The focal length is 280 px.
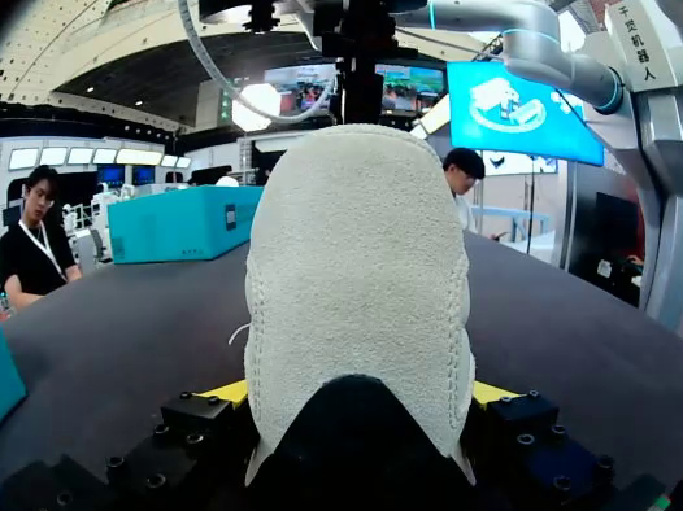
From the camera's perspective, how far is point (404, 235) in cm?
7.1

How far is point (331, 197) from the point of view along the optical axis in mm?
73

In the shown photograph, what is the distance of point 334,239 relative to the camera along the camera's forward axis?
2.80 inches

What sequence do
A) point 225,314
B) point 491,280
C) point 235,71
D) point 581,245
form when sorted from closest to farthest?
1. point 225,314
2. point 491,280
3. point 581,245
4. point 235,71

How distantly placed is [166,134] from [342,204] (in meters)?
7.057

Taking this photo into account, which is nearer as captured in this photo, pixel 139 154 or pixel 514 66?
pixel 514 66

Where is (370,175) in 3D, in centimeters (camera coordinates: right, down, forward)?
(0.8, -2.2, 7.3)

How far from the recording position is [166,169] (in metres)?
5.100

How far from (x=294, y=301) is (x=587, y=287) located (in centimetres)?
44.5

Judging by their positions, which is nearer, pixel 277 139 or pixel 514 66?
pixel 514 66

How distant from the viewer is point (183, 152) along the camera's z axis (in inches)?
208.13

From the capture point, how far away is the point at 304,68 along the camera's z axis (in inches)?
183.91

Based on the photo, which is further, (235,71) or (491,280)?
(235,71)

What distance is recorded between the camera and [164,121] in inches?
193.78

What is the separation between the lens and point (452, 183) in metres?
1.409

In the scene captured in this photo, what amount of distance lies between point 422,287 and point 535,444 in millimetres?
55

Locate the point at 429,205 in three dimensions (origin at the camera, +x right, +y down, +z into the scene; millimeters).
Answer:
(24, -14, 72)

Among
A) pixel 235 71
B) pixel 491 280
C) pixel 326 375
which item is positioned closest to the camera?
pixel 326 375

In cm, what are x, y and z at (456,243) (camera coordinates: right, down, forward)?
(3.2, -0.4, 7.2)

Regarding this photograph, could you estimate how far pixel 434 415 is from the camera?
6.2 cm

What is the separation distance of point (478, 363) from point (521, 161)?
411.9 cm

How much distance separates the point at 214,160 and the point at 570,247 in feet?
20.404

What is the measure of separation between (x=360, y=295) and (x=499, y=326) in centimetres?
20.5
